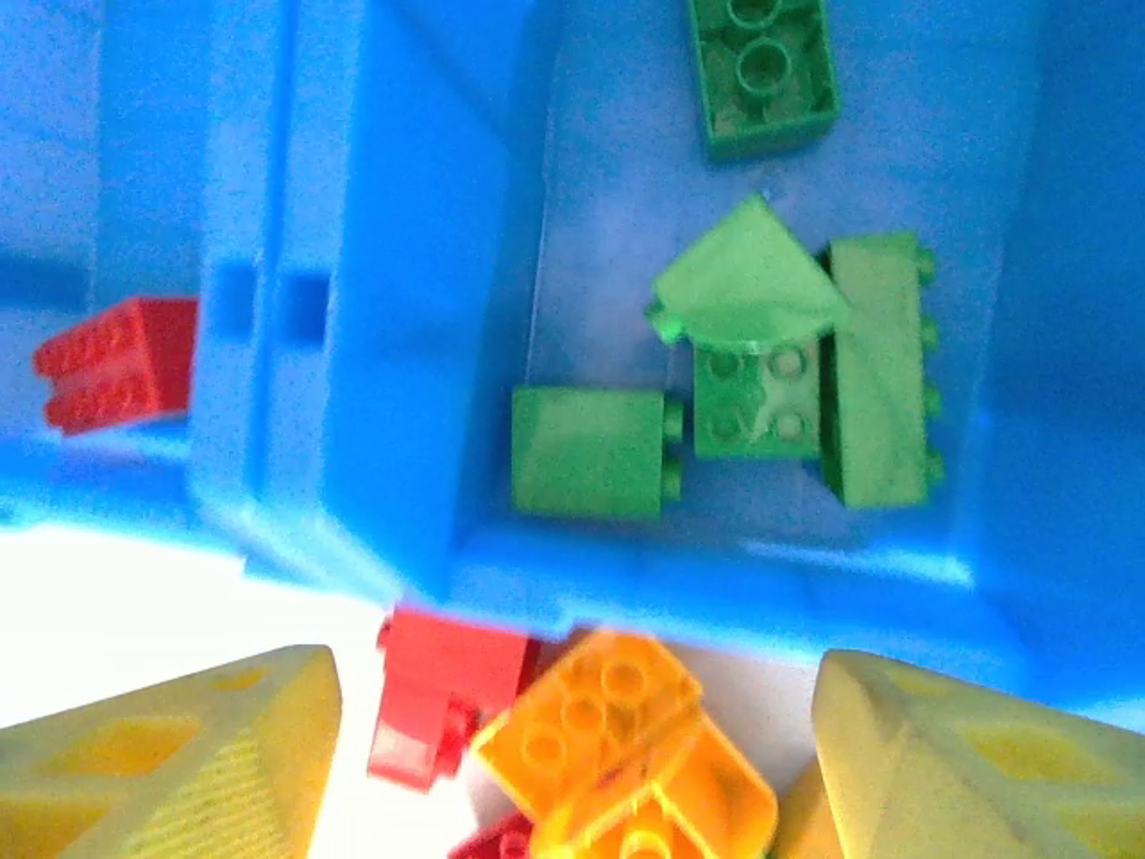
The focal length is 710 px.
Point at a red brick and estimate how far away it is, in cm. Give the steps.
Location: (117, 364)
Opposite edges: (110, 309), (131, 423)
Apparent size = √((131 − 110)² + (423 − 309)²) = 116 px
True size ≈ 3.2 cm
Depth = focal length × true size ÷ apparent size = 710 × 3.2 ÷ 116 = 19.6 cm
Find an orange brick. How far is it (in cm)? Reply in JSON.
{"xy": [618, 714], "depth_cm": 19.5}
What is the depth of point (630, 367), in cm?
20.2
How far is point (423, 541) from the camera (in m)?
0.145
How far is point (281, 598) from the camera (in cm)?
23.4
